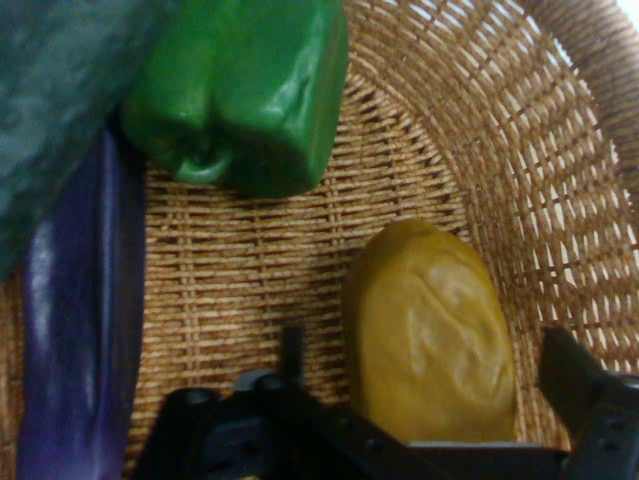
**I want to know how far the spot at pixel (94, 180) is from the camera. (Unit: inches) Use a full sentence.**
Along the camera's viewing axis, the spot at pixel (94, 180) is 8 inches out.

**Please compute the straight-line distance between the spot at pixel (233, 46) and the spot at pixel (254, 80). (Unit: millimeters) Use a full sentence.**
The distance of the spot at pixel (233, 46) from the spot at pixel (254, 80) is about 13 millimeters.

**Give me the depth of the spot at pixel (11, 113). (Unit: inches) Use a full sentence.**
Along the camera's viewing axis, the spot at pixel (11, 113) is 6 inches out.

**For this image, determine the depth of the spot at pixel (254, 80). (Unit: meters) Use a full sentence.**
From the viewpoint of this photo, the spot at pixel (254, 80) is 0.18 meters away.

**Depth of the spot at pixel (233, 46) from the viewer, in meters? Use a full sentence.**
In this image, the depth of the spot at pixel (233, 46) is roughly 0.18 meters.

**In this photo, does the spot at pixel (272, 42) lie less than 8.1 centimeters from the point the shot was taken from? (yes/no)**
no

